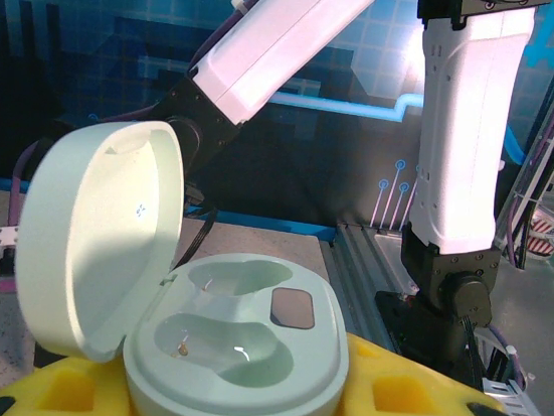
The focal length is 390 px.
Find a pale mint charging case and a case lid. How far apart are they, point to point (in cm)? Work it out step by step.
Pale mint charging case: at (235, 351), depth ≈ 7.6 cm
Case lid: at (95, 253), depth ≈ 8.2 cm
Offset across the image ≈ 3.5 cm
Depth offset = 8.2 − 7.6 = 0.6 cm
Distance = √(offset across the image² + depth offset²) = √(3.5² + 0.6²) = 3.6 cm
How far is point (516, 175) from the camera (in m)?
0.658
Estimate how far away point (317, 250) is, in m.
0.621
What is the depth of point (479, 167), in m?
0.322
